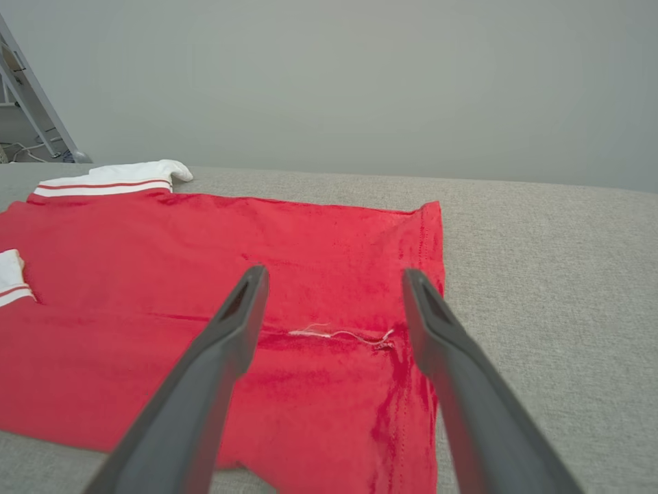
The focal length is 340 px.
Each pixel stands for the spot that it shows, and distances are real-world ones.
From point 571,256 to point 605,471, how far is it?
0.161 m

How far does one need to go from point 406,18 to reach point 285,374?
1.563 feet

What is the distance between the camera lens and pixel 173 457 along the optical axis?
0.055m

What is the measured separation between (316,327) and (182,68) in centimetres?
55.0

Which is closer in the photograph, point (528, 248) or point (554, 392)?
point (554, 392)

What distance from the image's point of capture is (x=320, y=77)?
0.529 metres

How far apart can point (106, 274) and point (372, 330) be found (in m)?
0.221

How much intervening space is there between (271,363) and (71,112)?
0.784 meters

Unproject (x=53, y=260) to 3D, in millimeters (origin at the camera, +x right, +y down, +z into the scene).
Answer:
(-246, 12, 289)

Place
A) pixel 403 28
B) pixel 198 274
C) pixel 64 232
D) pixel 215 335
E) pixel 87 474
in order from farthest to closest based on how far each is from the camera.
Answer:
pixel 403 28, pixel 64 232, pixel 198 274, pixel 87 474, pixel 215 335

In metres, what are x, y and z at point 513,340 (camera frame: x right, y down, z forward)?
(0.118, 0.060, 0.216)

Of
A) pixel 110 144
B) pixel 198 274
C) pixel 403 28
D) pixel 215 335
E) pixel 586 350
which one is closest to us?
pixel 215 335

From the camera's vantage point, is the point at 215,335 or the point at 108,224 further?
the point at 108,224

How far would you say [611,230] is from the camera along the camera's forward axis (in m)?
0.295

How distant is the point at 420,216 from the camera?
293 mm

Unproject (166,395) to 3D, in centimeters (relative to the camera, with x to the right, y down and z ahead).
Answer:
(-3.1, 2.8, 6.2)

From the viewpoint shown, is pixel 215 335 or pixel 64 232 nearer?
pixel 215 335

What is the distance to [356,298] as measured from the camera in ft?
0.787

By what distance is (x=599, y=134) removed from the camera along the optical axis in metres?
0.500

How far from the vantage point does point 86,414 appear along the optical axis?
0.632 ft

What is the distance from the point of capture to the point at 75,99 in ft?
2.153

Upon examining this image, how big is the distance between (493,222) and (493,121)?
293mm

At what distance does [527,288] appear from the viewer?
24.6cm
